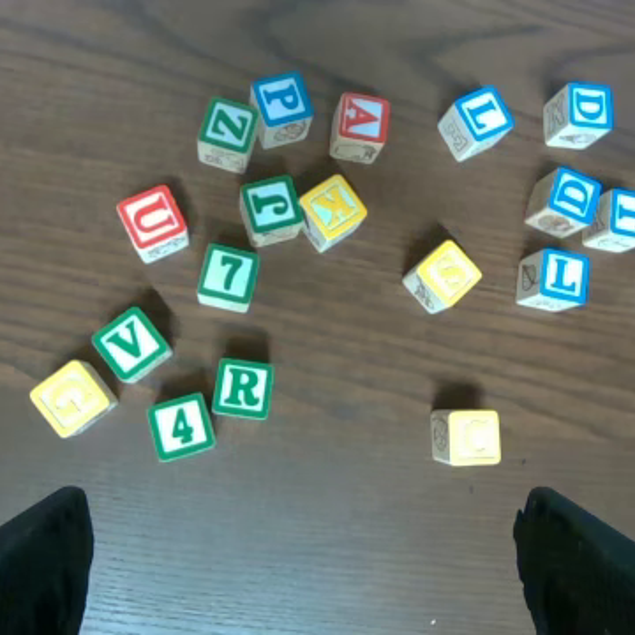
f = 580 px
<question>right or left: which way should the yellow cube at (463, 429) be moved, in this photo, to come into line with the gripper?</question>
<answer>Left</answer>
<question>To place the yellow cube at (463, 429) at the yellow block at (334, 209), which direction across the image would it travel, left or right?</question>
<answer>Left</answer>
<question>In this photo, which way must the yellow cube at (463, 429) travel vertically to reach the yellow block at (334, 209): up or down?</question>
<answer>Up</answer>
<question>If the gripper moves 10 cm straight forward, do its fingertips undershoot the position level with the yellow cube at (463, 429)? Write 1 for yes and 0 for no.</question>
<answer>1</answer>
